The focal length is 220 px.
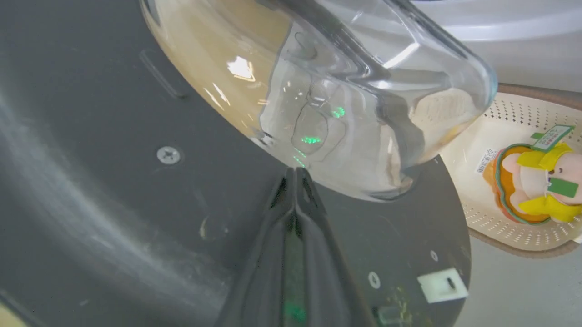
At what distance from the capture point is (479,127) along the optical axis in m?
0.476

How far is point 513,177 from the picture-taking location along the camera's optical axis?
362mm

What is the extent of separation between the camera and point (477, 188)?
1.520ft

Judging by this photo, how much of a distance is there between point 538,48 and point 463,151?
0.248m

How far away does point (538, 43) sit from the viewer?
0.942 ft

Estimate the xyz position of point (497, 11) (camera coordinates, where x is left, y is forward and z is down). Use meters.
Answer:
(-0.266, 0.274, -0.192)

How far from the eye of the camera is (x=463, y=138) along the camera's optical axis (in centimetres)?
49.9

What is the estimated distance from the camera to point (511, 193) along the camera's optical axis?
36.6cm

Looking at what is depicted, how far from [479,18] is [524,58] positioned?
113 millimetres

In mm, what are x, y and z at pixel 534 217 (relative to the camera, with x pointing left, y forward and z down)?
(-390, 340, 92)

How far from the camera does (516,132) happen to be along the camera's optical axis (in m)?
0.422

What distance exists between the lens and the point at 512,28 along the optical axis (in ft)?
0.921

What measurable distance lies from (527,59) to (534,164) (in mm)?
161

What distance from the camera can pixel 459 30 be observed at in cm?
33.4

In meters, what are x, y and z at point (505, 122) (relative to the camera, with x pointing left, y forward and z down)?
(-0.434, 0.437, -0.077)
